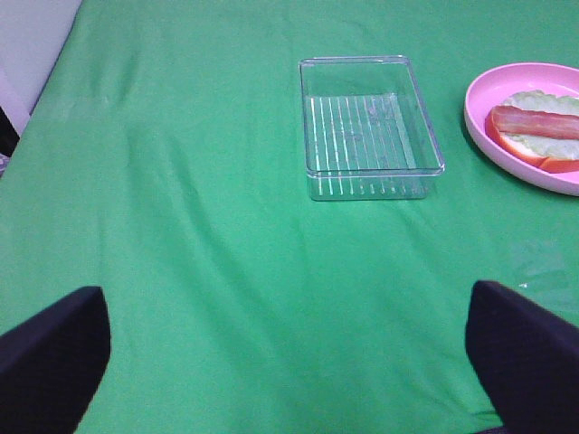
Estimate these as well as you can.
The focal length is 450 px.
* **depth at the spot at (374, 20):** 0.693 metres
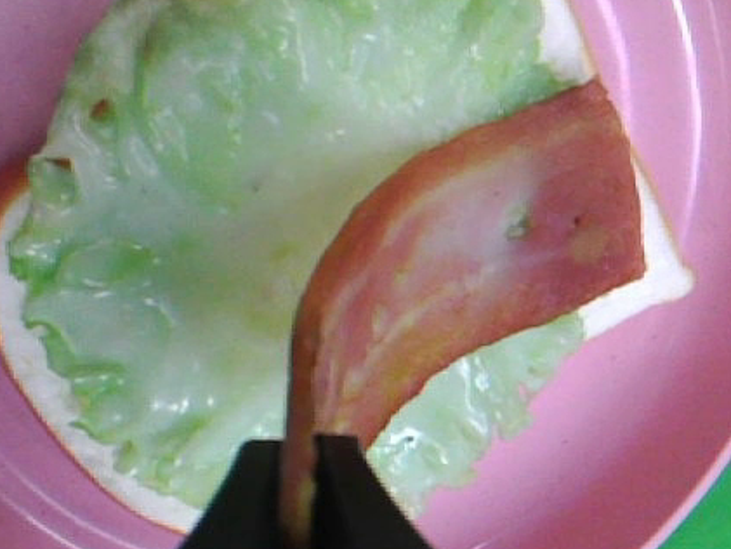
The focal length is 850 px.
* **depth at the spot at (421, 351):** 0.161 metres
